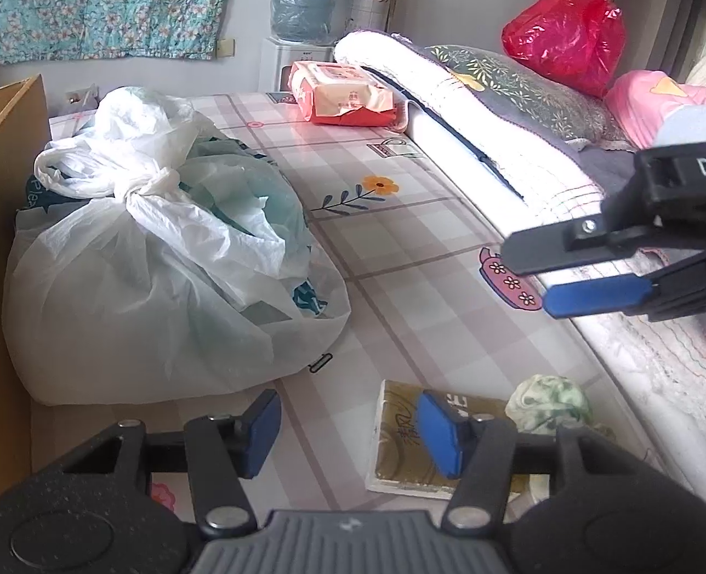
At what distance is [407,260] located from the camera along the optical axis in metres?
0.320

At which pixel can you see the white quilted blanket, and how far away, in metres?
(499, 147), 0.421 metres

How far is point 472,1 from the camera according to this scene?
175.7 centimetres

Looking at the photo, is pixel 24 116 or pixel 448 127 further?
pixel 448 127

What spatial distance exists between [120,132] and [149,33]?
5.677 ft

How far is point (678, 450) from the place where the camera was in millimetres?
214

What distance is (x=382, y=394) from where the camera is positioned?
0.213 meters

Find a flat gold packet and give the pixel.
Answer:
(400, 449)

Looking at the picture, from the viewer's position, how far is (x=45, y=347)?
15.1 centimetres

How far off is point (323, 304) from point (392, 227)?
11.9 cm

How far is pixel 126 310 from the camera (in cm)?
16.4

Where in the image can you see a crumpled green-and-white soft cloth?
[548,403]

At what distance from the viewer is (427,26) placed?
180.2cm

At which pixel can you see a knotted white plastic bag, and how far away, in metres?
(153, 279), 0.179 metres

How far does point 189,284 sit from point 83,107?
1.713 metres

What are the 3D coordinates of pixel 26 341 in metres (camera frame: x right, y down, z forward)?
(-0.156, 0.024, 0.149)

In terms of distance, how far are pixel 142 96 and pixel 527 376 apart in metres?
0.316

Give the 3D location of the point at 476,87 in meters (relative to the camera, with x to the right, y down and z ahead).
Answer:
(0.158, -0.257, 0.469)

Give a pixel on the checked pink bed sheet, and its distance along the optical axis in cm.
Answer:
[400, 279], 30.1 cm

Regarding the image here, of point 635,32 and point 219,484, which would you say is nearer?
point 219,484

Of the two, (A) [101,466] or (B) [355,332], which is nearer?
(A) [101,466]

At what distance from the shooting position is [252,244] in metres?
0.190
